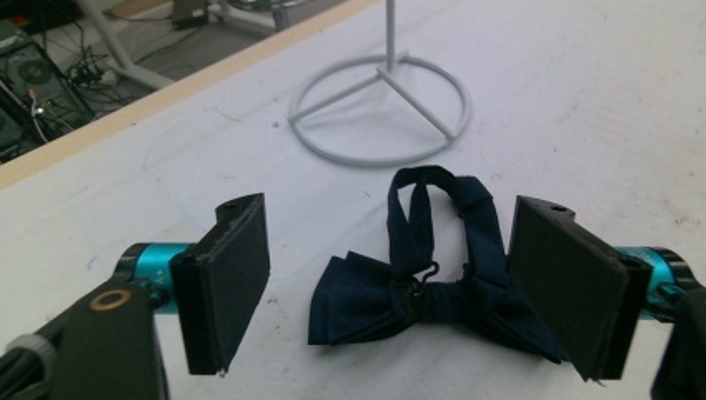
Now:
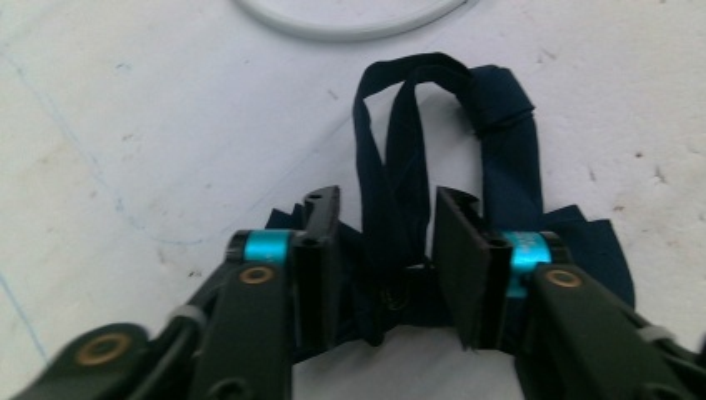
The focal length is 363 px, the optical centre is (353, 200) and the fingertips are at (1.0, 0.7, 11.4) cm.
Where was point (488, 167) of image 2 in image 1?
[469, 230]
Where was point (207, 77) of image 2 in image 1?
[285, 184]
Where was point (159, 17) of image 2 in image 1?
[254, 152]
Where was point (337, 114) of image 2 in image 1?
[371, 205]
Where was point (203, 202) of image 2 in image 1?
[281, 255]
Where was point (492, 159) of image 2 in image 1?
[471, 224]
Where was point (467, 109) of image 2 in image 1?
[453, 199]
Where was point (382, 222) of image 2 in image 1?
[405, 250]
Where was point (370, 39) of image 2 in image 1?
[390, 165]
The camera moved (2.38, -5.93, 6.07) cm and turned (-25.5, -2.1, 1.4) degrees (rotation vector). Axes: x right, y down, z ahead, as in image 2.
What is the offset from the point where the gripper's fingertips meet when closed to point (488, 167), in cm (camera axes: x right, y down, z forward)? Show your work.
In image 1: (469, 230)
Lens distortion: small
Corrected for the turn = (469, 230) rotated by (25.5, 2.1, -1.4) degrees = (491, 58)
Disparity in y = 58 - 167 = -109 px
Pixels from centre = 58 - 200 = -142 px
Depth = (focal length * move down - pixels from centre * move ahead) / disparity = (363 * (-5.93) - (-142) * 6.07) / (-109) = (-2152.59 - (-861.94)) / (-109) = -1290.65 / (-109) = 11.8 cm
Right of the camera = (x - centre x) * depth / focal length = (488 - 353) * 11.8 / 363 = 4.4 cm
Down from the camera = (y - centre y) * depth / focal length = (167 - 200) * 11.8 / 363 = -1.1 cm
From the fingertips = (right, down, depth) - fingertips = (4.4, -1.1, 11.8) - (1.0, 0.7, 11.4) = (3.4, -1.8, 0.4) cm
Between the fingers? maybe
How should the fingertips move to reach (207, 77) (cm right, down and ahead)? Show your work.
In image 1: (285, 184)
Lens distortion: small
Corrected for the turn = (285, 184) rotated by (25.5, 2.1, -1.4) degrees = (288, 9)
Disparity in x = 288 - 207 = 81 px
Pixels from centre = 288 - 353 = -65 px
Depth = (focal length * move right - pixels from centre * move ahead) / disparity = (363 * 2.38 - (-65) * 6.07) / 81 = (863.94 - (-394.55)) / 81 = 1258.49 / 81 = 15.5 cm
Right of the camera = (x - centre x) * depth / focal length = (207 - 353) * 15.5 / 363 = -6.2 cm
Down from the camera = (y - centre y) * depth / focal length = (77 - 200) * 15.5 / 363 = -5.3 cm
From the fingertips = (right, down, depth) - fingertips = (-6.2, -5.3, 15.5) - (1.0, 0.7, 11.4) = (-7.2, -6.0, 4.1) cm
Between the fingers? no
